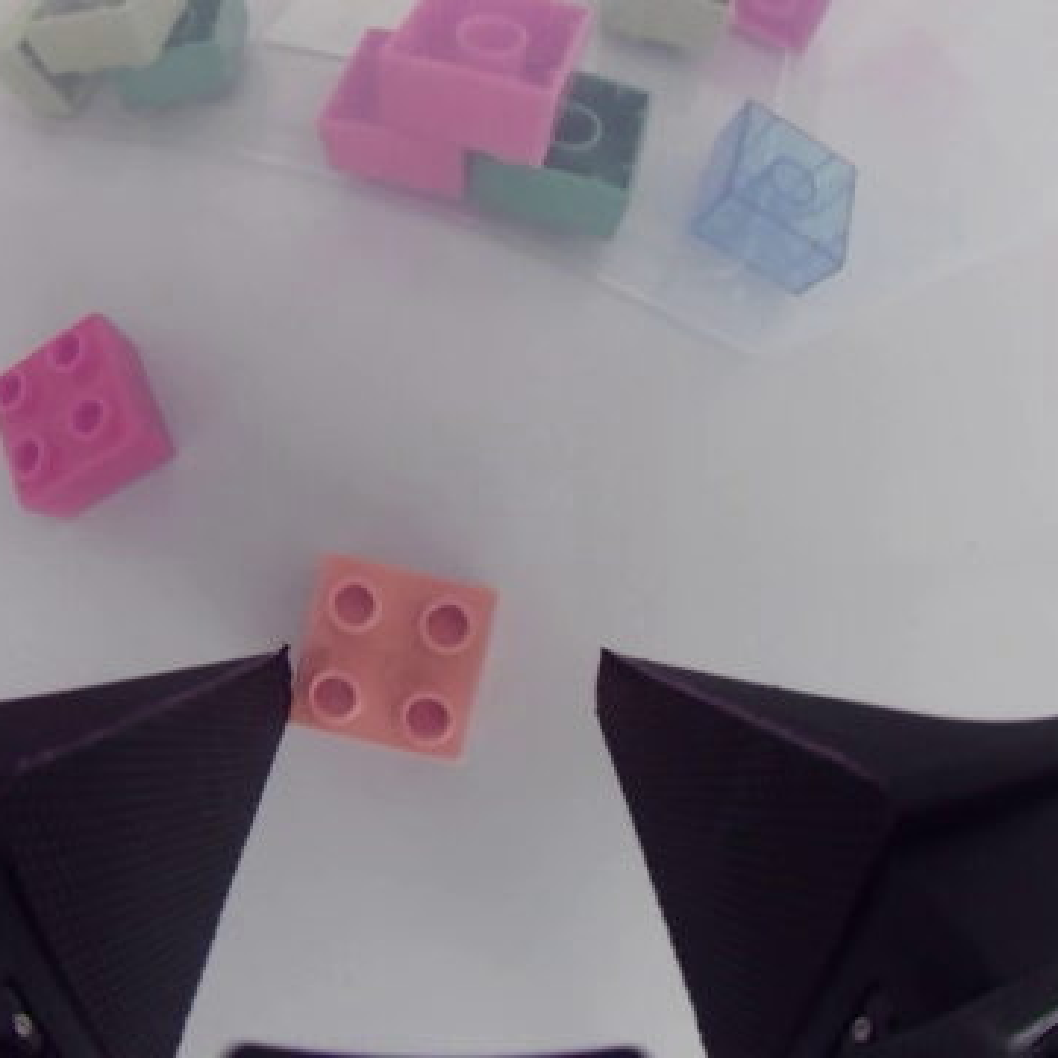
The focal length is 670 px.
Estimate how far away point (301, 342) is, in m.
0.140
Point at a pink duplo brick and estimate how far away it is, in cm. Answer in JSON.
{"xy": [398, 633], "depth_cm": 11.1}
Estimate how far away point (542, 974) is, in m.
0.119
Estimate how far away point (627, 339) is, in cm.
14.1
